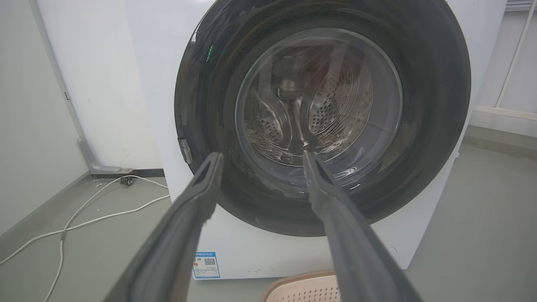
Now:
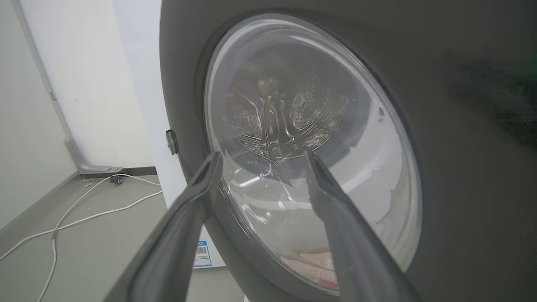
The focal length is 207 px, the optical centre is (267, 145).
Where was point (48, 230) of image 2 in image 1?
[56, 230]
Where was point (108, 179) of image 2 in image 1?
[118, 180]
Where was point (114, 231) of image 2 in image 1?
[122, 234]
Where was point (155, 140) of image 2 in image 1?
[164, 142]
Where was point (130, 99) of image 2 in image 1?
[142, 100]
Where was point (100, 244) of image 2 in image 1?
[108, 247]
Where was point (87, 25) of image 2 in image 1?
[102, 25]
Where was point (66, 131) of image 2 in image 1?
[79, 130]
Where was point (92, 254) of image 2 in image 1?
[99, 258]
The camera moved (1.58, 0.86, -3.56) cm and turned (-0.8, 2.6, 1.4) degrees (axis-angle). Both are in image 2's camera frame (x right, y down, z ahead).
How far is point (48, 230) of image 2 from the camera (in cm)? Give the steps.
Match in image 1: (56, 230)
Lens distortion: too large to triangulate
Depth by eye ≈ 76.6 cm
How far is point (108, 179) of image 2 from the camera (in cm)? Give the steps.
Match in image 1: (118, 180)
Lens distortion: small
Corrected for the turn = (118, 180) rotated by (0.8, -2.6, -1.4) degrees = (105, 182)
Disparity in x = 105 - 108 = -3 px, too small to triangulate
Depth by eye ≈ 105.7 cm
